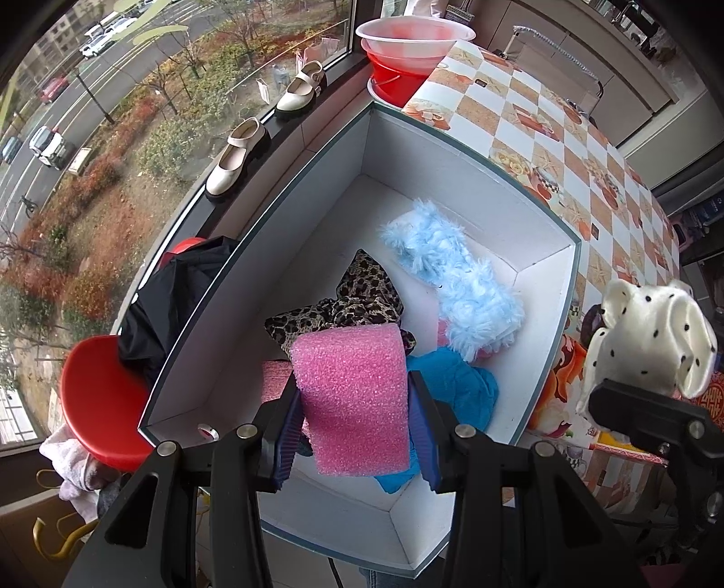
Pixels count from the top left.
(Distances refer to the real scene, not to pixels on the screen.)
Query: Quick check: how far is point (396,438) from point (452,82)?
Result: Estimated: 19.0 in.
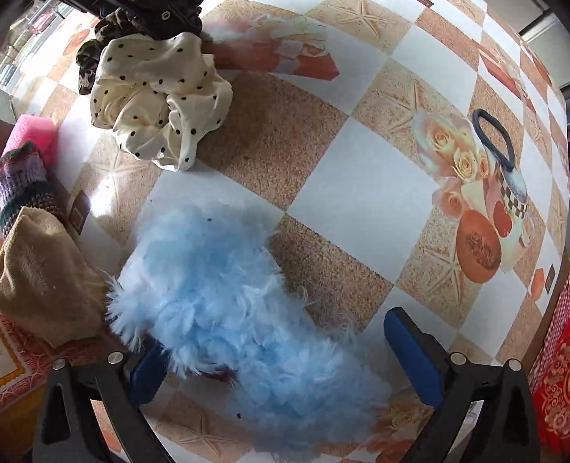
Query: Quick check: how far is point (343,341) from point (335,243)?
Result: Estimated: 2.3 in.
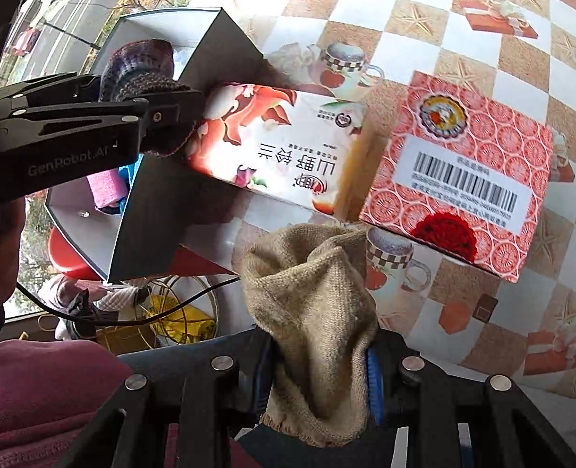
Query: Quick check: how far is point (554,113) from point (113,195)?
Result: Estimated: 19.3 in.
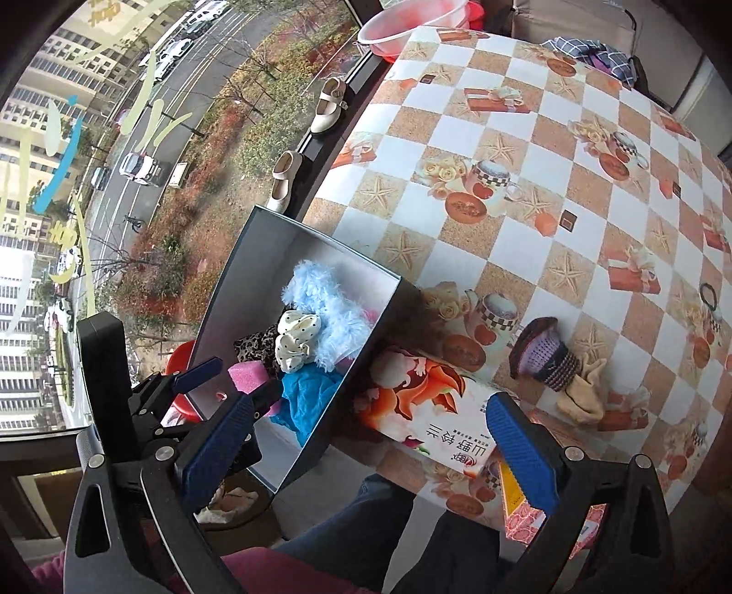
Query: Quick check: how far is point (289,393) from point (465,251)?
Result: Estimated: 10.2 in.
